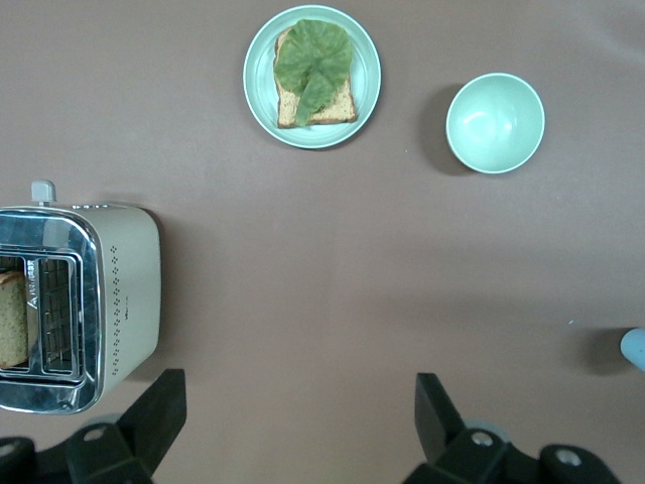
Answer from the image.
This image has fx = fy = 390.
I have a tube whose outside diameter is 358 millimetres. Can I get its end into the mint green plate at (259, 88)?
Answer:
no
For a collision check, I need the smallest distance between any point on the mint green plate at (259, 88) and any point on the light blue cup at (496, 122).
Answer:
100 millimetres
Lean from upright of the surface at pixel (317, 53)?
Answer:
83 degrees
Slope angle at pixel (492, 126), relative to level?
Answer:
8 degrees
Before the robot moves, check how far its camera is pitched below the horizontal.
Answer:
83 degrees
